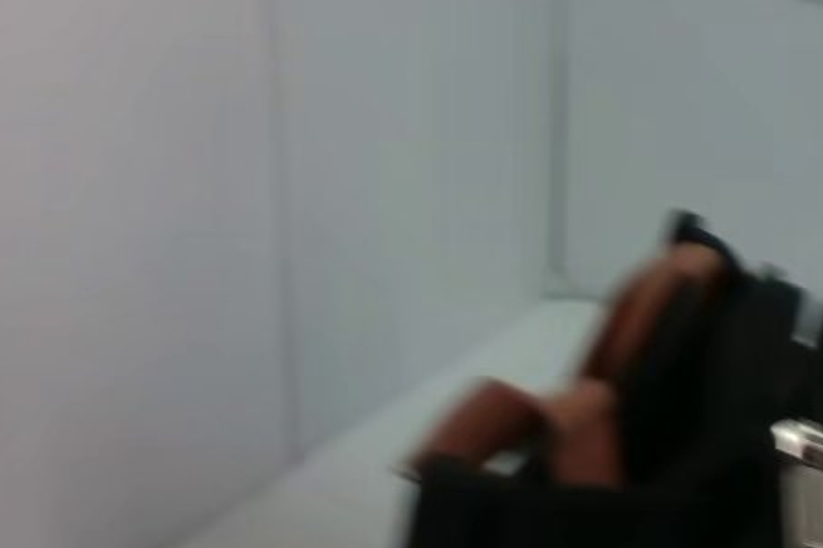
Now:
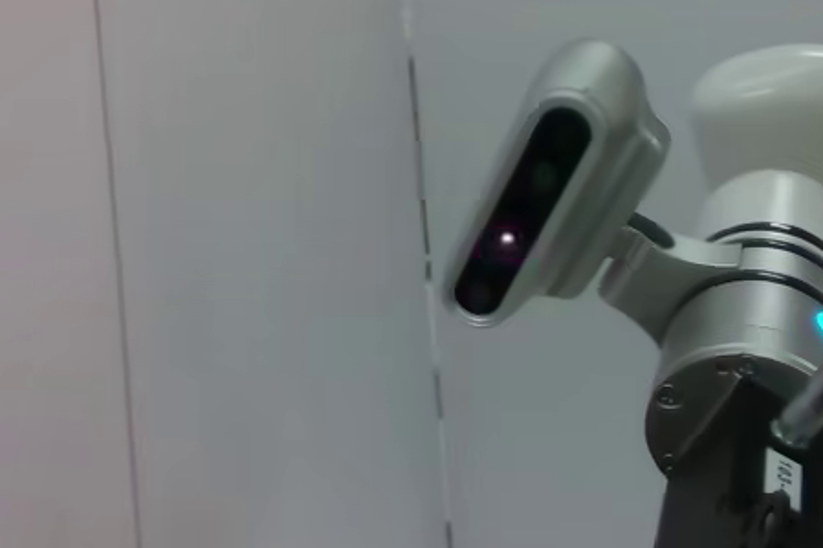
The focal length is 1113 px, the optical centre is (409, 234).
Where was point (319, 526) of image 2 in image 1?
[446, 186]
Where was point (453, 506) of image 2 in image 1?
[570, 189]
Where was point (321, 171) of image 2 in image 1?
out of view
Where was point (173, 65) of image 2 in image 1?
out of view
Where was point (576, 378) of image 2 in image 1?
[714, 72]
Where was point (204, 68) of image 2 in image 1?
out of view
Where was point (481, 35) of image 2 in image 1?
out of view
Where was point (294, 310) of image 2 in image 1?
out of view
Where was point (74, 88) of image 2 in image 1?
out of view
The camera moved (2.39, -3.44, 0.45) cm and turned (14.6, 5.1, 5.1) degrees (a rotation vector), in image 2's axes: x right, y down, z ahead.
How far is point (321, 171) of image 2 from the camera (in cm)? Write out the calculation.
In image 1: out of view, so can't triangulate
Estimated depth: about 81.8 cm
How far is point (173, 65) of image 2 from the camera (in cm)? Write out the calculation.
In image 1: out of view, so can't triangulate
Estimated depth: about 65.8 cm
